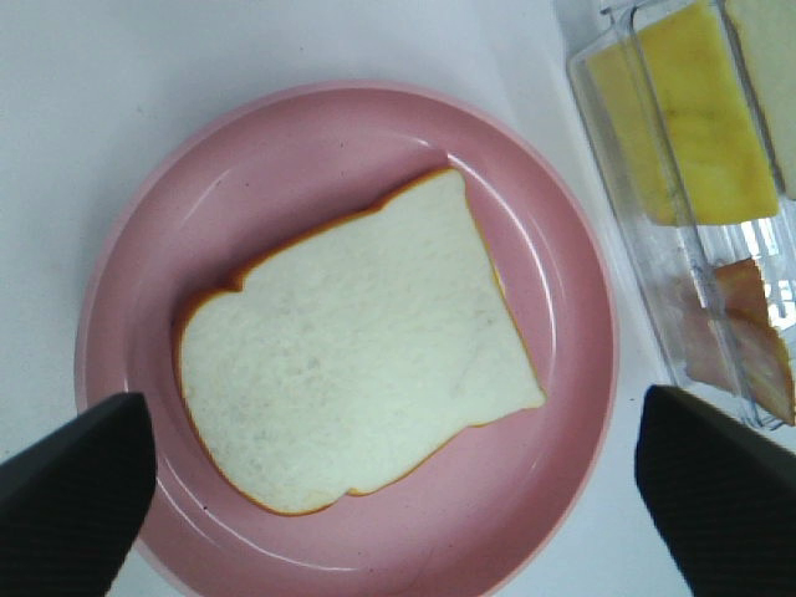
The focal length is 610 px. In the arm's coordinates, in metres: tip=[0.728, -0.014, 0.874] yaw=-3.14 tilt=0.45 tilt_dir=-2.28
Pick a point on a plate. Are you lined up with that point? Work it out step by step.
Plate: at (305, 156)
Going straight down, the gripper lands at: (298, 348)
Gap right in the picture ≈ 0.004 m
Gap up in the picture ≈ 0.074 m
Picture right, in the arm's axes = (cos(yaw), sin(yaw)) = (cos(-3.14), sin(-3.14)) = (-1.000, -0.002)
Picture up, in the arm's axes = (-sin(yaw), cos(yaw)) = (0.002, -1.000)
Move = gap right * picture right + gap up * picture up = 0.004 * (-1.000, -0.002) + 0.074 * (0.002, -1.000) = (-0.004, -0.074) m
Goal = tip + move = (0.728, -0.014) + (-0.004, -0.074) = (0.724, -0.088) m
Length of the move = sqrt((-0.004)^2 + (-0.074)^2) = 0.074 m
Lined up (within 0.02 m)? 0.074 >= 0.02, so no
